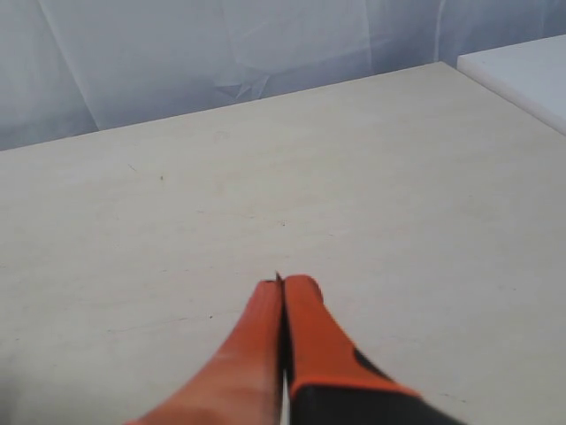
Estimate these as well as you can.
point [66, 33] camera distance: 63.3 cm.
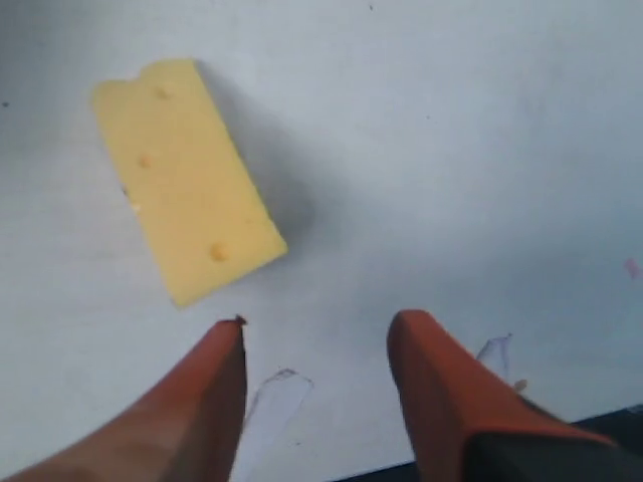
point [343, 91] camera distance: 17.1 cm.
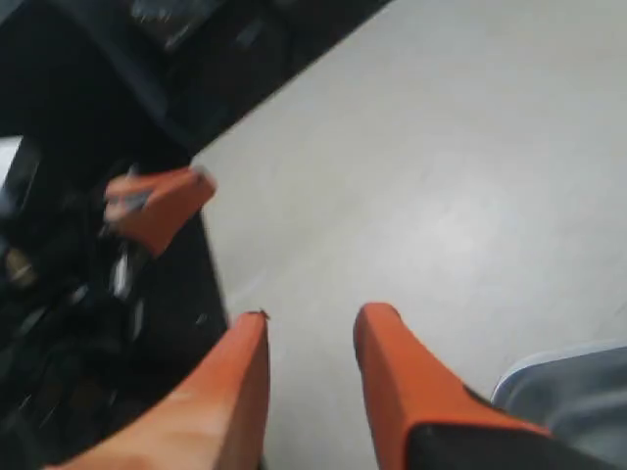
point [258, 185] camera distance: 69.9 cm.
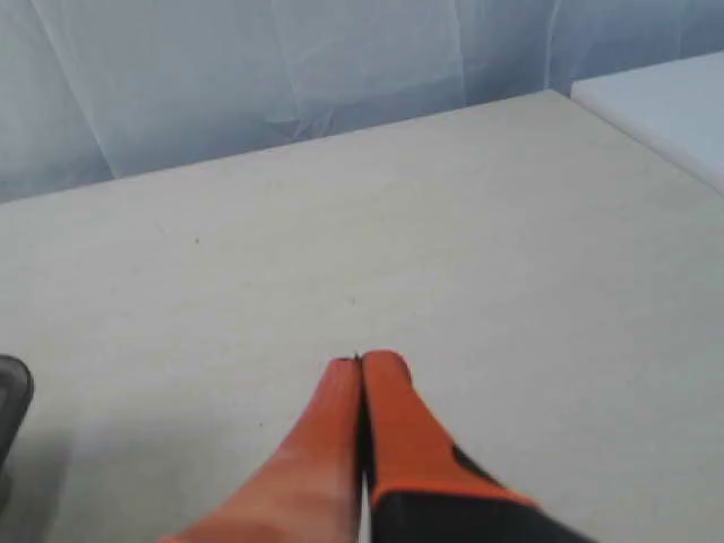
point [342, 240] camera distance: 48.5 cm.
